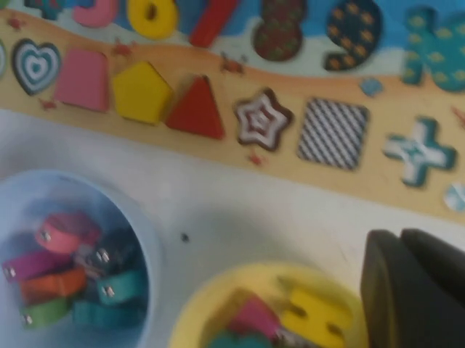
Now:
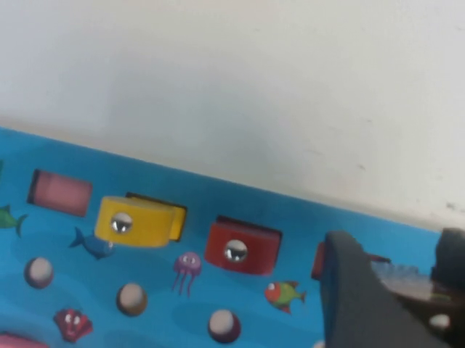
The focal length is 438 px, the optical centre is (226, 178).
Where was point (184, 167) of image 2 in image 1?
out of view
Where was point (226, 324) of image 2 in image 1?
out of view
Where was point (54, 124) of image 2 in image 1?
out of view
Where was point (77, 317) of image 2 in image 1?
out of view
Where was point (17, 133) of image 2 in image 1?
out of view
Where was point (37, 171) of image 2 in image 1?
out of view
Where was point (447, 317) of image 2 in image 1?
on the gripper
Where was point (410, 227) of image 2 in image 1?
out of view
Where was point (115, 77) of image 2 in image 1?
out of view
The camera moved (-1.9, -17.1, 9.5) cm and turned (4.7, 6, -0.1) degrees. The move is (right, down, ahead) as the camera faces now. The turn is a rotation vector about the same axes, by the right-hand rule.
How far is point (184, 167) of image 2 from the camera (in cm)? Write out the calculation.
Same point in image 1: out of view, so can't triangulate
Depth ≈ 17.8 cm
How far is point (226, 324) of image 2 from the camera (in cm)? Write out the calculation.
Same point in image 1: out of view, so can't triangulate
Depth ≈ 16.7 cm
